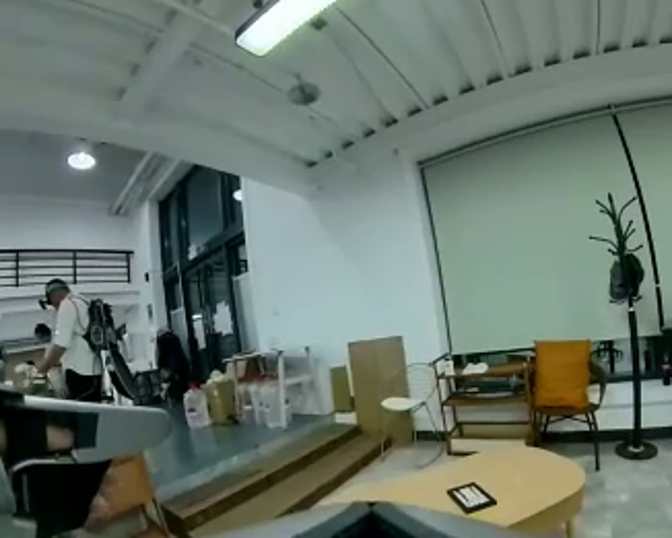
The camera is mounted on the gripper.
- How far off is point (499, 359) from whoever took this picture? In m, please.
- 2.35 m
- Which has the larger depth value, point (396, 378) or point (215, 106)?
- point (396, 378)
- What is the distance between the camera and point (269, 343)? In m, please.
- 3.84 m
